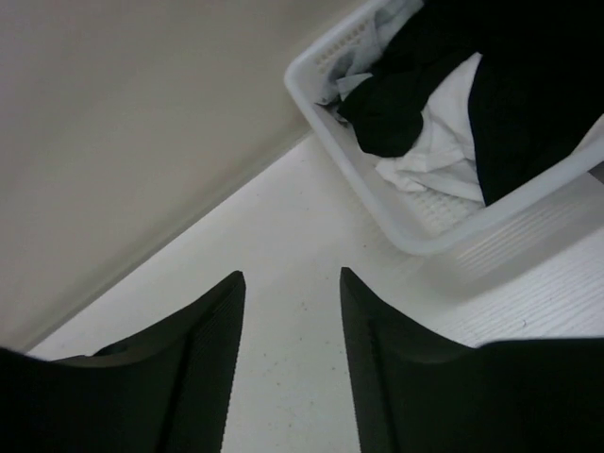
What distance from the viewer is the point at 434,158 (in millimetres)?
412

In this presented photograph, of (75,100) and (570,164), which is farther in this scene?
(75,100)

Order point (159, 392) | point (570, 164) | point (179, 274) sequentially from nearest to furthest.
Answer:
1. point (159, 392)
2. point (570, 164)
3. point (179, 274)

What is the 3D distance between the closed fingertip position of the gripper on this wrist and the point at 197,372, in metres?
0.066

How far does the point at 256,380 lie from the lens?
44.9 centimetres

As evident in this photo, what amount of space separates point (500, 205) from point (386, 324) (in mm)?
260

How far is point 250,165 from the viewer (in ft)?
1.995

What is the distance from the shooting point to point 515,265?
0.364 m

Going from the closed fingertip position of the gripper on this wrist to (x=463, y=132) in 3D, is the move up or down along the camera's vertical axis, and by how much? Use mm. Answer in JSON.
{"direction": "up", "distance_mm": 121}

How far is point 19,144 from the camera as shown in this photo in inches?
17.84

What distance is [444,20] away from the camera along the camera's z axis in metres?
0.412

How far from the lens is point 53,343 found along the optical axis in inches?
26.87

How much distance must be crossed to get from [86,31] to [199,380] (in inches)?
17.42

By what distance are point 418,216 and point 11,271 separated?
2.085 feet

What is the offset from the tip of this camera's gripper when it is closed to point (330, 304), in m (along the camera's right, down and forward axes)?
(0.037, 0.070, 0.295)

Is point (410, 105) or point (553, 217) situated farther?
point (410, 105)

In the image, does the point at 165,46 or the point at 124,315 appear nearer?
the point at 165,46

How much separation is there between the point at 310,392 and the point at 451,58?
0.398 m

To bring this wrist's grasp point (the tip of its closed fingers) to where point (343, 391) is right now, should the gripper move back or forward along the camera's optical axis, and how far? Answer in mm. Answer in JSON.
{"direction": "forward", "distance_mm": 245}

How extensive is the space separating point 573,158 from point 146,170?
51.5 centimetres

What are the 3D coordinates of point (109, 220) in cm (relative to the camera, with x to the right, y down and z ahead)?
(-31.0, -1.5, 59.1)

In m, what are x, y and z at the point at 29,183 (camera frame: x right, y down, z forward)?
(-0.370, -0.063, 0.496)

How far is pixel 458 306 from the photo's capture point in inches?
14.73

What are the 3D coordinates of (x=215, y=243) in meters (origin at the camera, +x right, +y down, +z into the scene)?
(-0.138, 0.022, 0.583)

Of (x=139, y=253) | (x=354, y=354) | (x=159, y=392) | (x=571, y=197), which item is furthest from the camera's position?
(x=139, y=253)

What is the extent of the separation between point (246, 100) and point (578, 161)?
0.400 m

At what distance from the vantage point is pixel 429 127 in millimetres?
414
